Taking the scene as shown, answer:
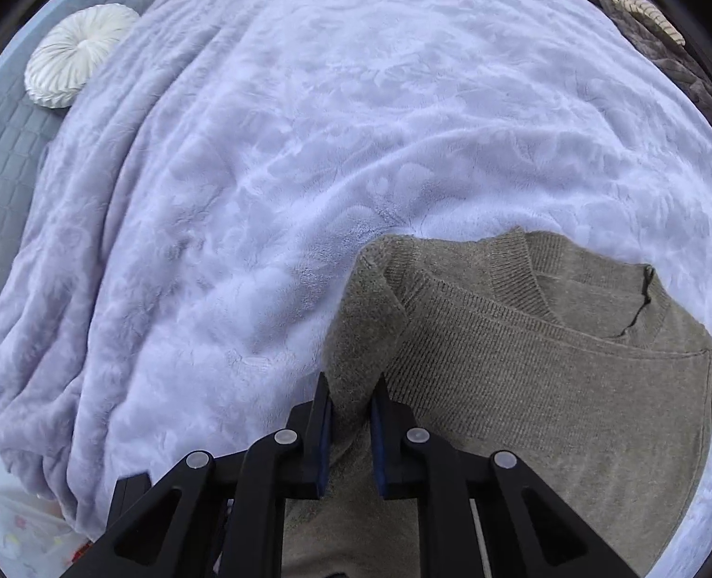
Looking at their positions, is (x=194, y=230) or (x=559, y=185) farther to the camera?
(x=194, y=230)

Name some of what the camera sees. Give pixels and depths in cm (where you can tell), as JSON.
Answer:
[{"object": "olive knitted sweater", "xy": [521, 387], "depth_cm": 12.9}, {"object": "round white pleated cushion", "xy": [74, 54]}, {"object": "lavender plush blanket", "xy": [309, 152], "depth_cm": 22.0}, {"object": "brown throw", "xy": [662, 49]}]

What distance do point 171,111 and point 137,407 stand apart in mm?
389

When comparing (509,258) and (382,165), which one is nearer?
(509,258)

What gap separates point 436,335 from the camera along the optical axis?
13.9 cm

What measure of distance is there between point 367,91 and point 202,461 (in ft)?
0.94

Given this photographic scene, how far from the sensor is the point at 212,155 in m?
0.24

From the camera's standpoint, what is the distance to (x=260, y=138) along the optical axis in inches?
9.64

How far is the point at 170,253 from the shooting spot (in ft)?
0.74

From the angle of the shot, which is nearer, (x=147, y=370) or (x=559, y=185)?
(x=559, y=185)

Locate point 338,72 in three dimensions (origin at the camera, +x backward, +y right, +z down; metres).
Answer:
(-0.233, -0.016, -0.221)

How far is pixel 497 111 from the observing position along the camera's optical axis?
0.18 m

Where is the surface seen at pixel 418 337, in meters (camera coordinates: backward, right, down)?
(-0.138, 0.031, 0.024)

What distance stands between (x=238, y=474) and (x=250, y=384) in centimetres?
13.7

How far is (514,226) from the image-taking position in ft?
0.55

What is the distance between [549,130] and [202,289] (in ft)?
1.03

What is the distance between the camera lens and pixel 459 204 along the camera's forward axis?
19.0cm

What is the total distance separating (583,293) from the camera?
0.14 metres
